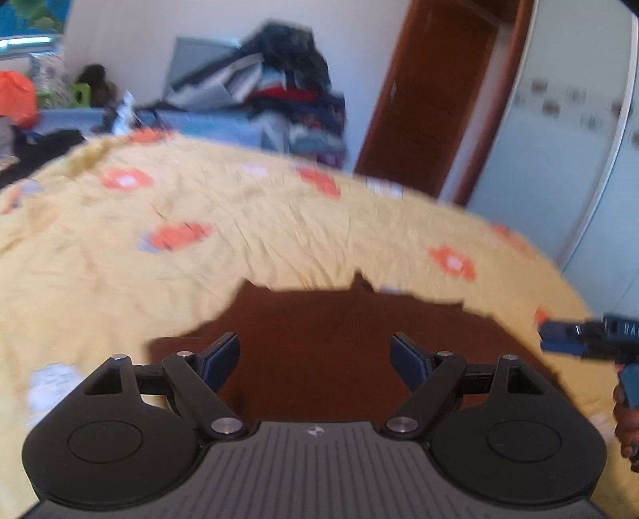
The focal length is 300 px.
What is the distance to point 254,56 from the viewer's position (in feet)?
4.984

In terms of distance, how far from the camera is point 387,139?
2362 millimetres

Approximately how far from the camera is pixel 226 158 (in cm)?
62.1

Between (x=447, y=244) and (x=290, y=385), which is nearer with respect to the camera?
(x=290, y=385)

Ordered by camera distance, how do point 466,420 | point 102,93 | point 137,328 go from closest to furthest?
point 466,420, point 137,328, point 102,93

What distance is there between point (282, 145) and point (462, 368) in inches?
77.95

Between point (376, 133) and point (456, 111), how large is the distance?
32.44 inches

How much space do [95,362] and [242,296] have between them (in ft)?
0.509

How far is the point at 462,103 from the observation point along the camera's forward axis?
7.153 ft

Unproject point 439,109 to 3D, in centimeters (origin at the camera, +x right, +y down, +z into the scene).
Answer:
(111.1, -137.9, 222.0)

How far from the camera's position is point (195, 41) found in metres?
1.739

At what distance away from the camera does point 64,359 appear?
6.53 inches

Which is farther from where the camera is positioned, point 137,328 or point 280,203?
point 280,203

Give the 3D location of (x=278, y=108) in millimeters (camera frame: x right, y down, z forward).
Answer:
(-236, -1049, 1796)

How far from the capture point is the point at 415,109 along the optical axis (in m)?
2.213

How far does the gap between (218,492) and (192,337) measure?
214 mm

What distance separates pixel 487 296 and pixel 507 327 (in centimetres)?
7.6

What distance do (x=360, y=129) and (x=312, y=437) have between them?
8.449ft

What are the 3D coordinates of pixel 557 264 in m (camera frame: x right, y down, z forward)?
(0.942, -0.004, 0.874)

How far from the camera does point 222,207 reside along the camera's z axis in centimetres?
42.8

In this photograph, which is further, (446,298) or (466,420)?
(446,298)

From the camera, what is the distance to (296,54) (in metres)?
1.594

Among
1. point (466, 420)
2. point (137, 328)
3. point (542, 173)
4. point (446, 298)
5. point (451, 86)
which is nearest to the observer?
point (466, 420)
